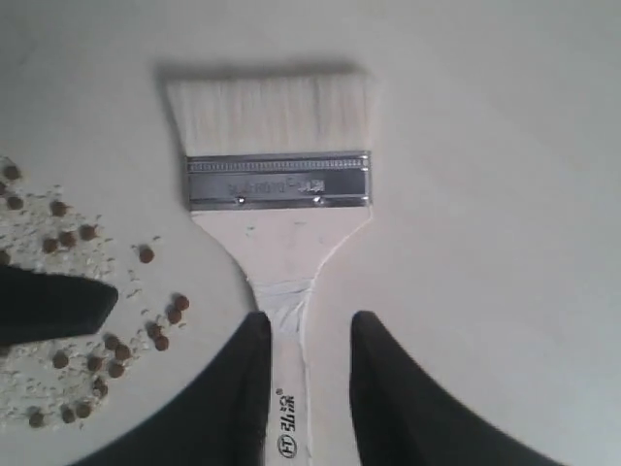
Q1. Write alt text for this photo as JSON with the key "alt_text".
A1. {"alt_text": "A flat brush with a metal band lies on a pale surface beside scattered brown and pale bits, with black gripper fingers in view."}

Q2. Find the depth of the surface at (338, 333). (Unit: millimeters)
A2. Roughly 259 mm

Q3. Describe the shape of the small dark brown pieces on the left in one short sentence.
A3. They are small and round.

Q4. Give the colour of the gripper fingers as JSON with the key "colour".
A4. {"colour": "black"}

